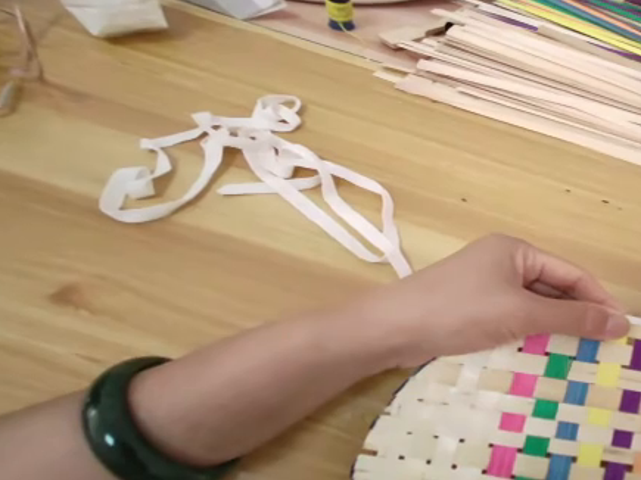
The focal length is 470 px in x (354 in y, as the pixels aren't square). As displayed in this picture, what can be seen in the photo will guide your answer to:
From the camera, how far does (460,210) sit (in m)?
0.312

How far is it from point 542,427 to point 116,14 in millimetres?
440

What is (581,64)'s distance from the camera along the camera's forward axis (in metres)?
0.335

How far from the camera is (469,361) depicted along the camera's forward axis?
0.221 metres

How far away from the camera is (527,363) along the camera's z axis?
210 mm

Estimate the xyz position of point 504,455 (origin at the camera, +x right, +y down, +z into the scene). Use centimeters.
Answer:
(7.8, 12.6, 20.8)

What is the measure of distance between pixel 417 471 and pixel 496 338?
0.286ft

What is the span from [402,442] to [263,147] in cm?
24.4

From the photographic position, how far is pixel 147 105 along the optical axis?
1.261 feet

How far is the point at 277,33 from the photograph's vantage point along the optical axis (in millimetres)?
434

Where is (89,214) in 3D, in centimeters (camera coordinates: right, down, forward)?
(-11.7, -2.3, 34.3)

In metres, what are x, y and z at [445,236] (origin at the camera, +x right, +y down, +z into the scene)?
(0.077, -0.002, 0.304)

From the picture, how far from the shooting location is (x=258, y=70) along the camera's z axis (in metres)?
0.406

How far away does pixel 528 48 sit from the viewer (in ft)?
1.149

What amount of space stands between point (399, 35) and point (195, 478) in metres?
0.415

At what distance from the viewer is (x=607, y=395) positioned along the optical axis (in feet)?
0.633
